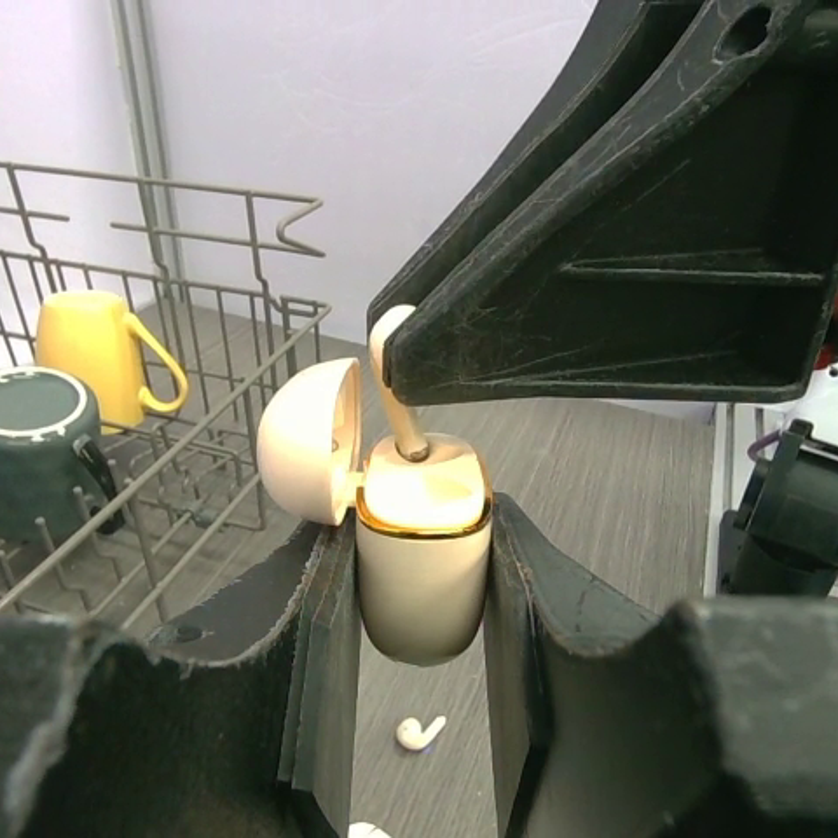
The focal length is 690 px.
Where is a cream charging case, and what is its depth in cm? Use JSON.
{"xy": [423, 514], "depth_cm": 10.8}
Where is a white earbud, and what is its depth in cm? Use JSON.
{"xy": [411, 737], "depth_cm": 38.9}
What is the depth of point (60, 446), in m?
0.425
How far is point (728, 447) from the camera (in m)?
0.682
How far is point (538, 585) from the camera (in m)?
0.091
